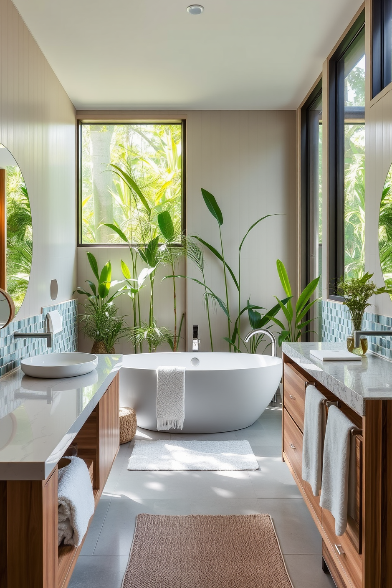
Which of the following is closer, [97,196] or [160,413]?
[160,413]

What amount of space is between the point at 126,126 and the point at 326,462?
12.9 ft

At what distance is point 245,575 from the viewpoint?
6.56 feet

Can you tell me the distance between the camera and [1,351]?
7.85 ft

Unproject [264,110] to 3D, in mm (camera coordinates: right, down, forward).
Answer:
(670, -1780, 4740)

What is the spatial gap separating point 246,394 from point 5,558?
8.48 feet

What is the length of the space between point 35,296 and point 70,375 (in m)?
1.15

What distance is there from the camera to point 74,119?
4623mm

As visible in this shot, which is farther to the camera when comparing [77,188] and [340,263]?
[77,188]

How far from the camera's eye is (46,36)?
3.19m

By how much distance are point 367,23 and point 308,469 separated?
240 centimetres

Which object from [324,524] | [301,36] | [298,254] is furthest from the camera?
[298,254]

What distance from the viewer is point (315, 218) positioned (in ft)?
14.4

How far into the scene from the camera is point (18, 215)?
2.68 m

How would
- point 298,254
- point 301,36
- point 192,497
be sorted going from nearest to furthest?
1. point 192,497
2. point 301,36
3. point 298,254

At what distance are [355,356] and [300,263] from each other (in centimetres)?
244

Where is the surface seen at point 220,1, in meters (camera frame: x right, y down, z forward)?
(0.14, -1.68, 2.81)

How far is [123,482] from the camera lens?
292 cm

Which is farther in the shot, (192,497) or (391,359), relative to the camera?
(192,497)

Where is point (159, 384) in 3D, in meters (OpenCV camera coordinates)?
(-0.26, 0.66, 3.53)

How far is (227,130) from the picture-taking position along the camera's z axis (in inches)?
186

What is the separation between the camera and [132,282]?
4732 millimetres

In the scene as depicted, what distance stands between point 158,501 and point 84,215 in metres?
2.99
